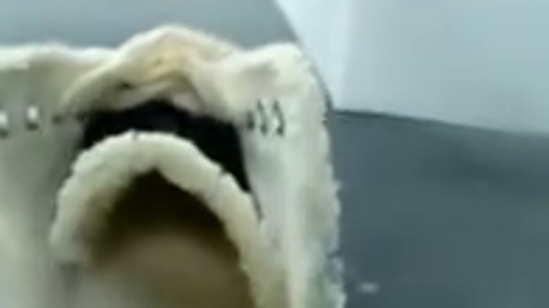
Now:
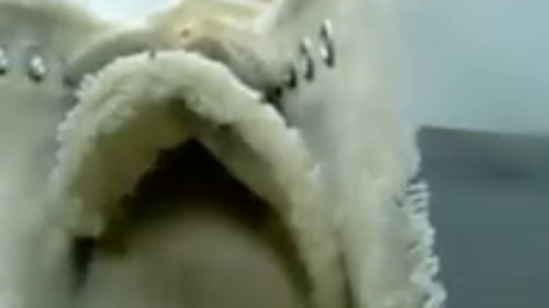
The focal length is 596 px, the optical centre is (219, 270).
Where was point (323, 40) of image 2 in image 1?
[276, 113]
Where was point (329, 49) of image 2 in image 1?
[280, 121]
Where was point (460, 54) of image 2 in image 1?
[422, 50]
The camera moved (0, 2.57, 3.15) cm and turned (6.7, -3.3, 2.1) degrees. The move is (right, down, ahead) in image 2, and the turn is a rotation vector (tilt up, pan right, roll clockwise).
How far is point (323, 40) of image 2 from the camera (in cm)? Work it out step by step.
Same point in image 1: (276, 113)
Lens distortion: too large to triangulate
Depth by eye ≈ 11.9 cm
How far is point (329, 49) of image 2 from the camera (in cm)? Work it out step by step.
Same point in image 1: (280, 121)
Lens distortion: too large to triangulate
Depth by eye ≈ 11.5 cm
